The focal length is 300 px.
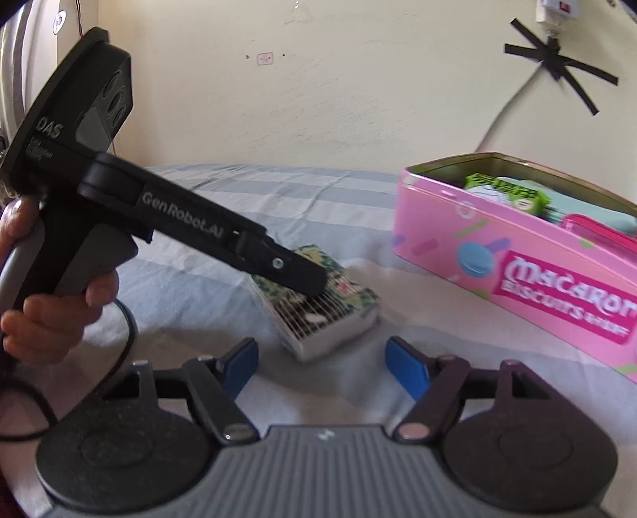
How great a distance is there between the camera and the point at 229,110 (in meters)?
0.522

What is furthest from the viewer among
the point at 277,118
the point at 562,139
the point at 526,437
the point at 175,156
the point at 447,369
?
the point at 175,156

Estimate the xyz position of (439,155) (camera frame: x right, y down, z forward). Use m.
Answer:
(0.193, -0.203, 0.449)

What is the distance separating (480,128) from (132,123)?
0.832 meters

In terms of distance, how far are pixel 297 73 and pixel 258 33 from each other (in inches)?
4.88

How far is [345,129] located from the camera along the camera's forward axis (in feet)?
1.570

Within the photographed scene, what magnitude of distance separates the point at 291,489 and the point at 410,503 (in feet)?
0.066

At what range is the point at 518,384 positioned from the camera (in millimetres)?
73

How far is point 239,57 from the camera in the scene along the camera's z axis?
1.464 feet

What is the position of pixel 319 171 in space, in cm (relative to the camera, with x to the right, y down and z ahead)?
(-1.2, -18.4, 50.4)

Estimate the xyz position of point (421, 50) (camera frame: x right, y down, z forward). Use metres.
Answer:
(0.153, -0.359, 0.356)

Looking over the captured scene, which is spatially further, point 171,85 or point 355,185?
point 171,85

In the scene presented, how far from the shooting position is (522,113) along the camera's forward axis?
35.1 cm

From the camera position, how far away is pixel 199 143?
1.925 feet

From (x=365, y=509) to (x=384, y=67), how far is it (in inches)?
20.80

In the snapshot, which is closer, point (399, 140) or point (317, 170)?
point (399, 140)

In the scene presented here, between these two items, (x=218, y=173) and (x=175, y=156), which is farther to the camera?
(x=175, y=156)

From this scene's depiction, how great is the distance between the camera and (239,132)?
54.4 centimetres

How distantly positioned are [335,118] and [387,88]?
0.360 ft

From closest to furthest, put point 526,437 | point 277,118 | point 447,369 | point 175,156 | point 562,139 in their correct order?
point 526,437, point 447,369, point 562,139, point 277,118, point 175,156

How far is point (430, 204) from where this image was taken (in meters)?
0.216

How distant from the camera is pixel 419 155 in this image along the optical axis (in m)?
0.462

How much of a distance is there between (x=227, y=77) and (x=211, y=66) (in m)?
0.052
